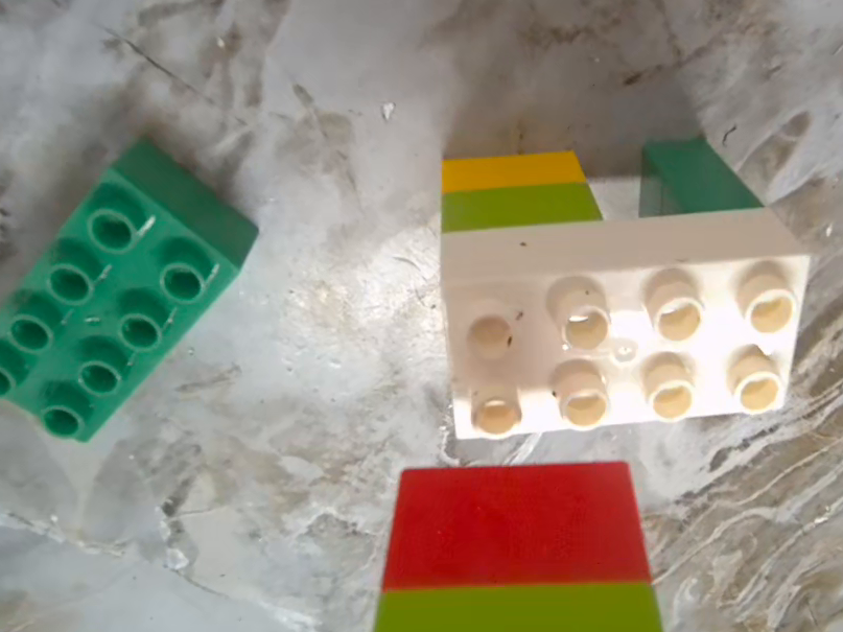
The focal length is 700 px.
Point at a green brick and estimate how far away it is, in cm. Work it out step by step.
Pixel: (144, 258)
Endpoints: (24, 409), (202, 185)
Size in pixels = sqrt((202 - 24)^2 + (409 - 185)^2) = 286 px
Actual size ≈ 6.7 cm
Depth = focal length * actual size / size in pixels = 700 * 6.7 / 286 = 16.4 cm
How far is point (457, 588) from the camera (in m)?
0.089
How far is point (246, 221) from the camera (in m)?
0.168
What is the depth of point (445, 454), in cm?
21.1
